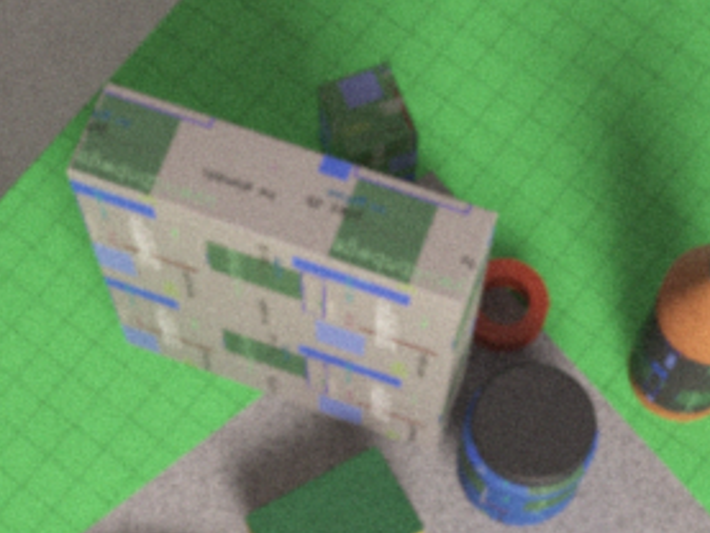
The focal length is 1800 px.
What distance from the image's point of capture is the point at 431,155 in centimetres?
116.1

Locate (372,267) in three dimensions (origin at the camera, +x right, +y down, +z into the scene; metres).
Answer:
(0.008, 0.001, 0.852)

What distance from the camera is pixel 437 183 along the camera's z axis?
1.126m

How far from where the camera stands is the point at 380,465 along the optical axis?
1047 millimetres

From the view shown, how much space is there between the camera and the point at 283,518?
40.76 inches

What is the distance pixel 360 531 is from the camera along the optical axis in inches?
40.67

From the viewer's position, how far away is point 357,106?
3.156 ft

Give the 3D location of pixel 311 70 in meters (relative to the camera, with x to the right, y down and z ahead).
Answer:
(-0.028, -0.127, 1.182)

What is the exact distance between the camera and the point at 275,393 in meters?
1.095

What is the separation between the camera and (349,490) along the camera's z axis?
1042mm

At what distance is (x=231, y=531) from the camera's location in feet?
3.512

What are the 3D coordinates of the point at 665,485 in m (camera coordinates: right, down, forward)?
(0.186, 0.131, 1.083)
